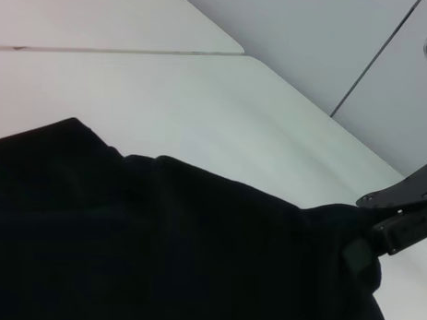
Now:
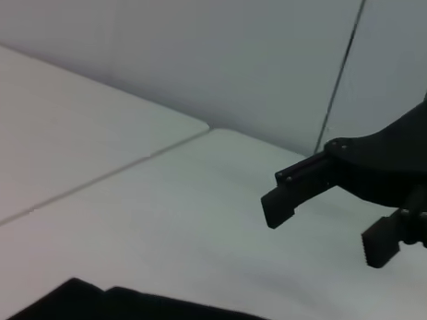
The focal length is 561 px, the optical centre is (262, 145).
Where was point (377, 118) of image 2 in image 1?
[404, 99]
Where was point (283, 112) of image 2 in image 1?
[317, 63]
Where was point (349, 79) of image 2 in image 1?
[391, 53]
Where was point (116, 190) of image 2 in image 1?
[147, 66]
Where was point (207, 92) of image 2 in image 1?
[252, 19]
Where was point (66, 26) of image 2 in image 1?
out of view
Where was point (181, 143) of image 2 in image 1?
[215, 54]
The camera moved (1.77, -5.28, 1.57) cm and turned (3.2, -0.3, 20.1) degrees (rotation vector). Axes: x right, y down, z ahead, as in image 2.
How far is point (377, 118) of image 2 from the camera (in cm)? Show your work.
Match in image 1: (404, 99)
Lens distortion: small
Corrected for the turn = (404, 99) rotated by (-3.2, 0.3, -20.1) degrees = (387, 84)
Parallax in y = 84 - 118 = -34 px
Pixels from centre = 84 - 145 = -61 px
Depth = (focal length * move down - pixels from centre * move ahead) / parallax = (561 * (-5.28) - (-61) * 1.57) / (-34) = (-2962.08 - (-95.77)) / (-34) = -2866.31 / (-34) = 84.3 cm
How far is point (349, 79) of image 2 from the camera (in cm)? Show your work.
Match in image 1: (391, 53)
Lens distortion: small
Corrected for the turn = (391, 53) rotated by (-3.2, 0.3, -20.1) degrees = (359, 45)
Parallax in y = 45 - 79 = -34 px
Pixels from centre = 45 - 145 = -100 px
Depth = (focal length * move down - pixels from centre * move ahead) / parallax = (561 * (-5.28) - (-100) * 1.57) / (-34) = (-2962.08 - (-157)) / (-34) = -2805.08 / (-34) = 82.5 cm
